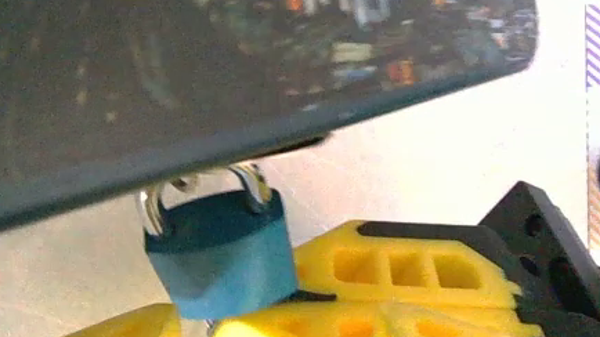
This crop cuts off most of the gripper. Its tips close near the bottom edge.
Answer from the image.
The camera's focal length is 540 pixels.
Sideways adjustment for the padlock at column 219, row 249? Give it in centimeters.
1.0 centimeters to the left
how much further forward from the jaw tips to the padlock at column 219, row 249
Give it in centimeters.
~0.7 centimeters
